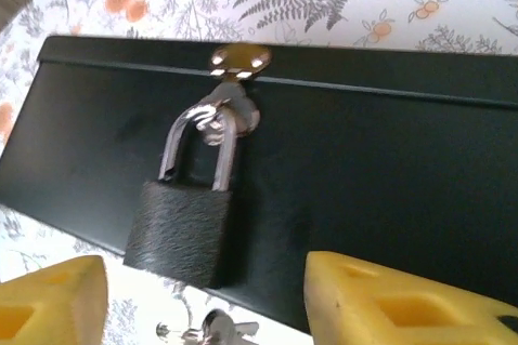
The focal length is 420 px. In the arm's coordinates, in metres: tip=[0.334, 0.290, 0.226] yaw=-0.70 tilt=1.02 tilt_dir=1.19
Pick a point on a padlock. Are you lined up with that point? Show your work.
Padlock: pixel (180, 223)
Where the gripper would land, going straight down: (261, 288)
Gap right in the picture ≈ -0.020 m
Gap up in the picture ≈ 0.019 m
Picture right, in the arm's axes = (cos(yaw), sin(yaw)) = (cos(-0.70), sin(-0.70)) = (0.765, -0.644)
Picture up, in the arm's axes = (-sin(yaw), cos(yaw)) = (0.644, 0.765)
Move = gap right × picture right + gap up × picture up = -0.020 × (0.765, -0.644) + 0.019 × (0.644, 0.765) = (-0.003, 0.027) m
Goal = tip + move = (0.334, 0.290) + (-0.003, 0.027) = (0.331, 0.317) m
Length of the move = √((-0.003)² + 0.027²) = 0.027 m
Lined up (within 0.02 m)? 0.027 ≥ 0.02, so no
